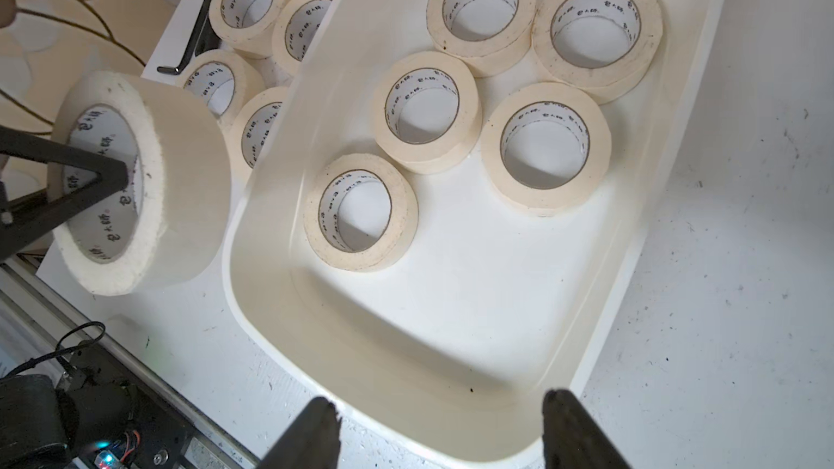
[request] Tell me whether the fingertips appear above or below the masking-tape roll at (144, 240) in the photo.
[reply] In the photo, the fingertips are below the masking-tape roll at (144, 240).
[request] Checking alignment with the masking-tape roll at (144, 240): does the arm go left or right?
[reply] I'm going with left.
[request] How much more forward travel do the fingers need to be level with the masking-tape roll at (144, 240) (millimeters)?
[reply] 109 millimeters forward.
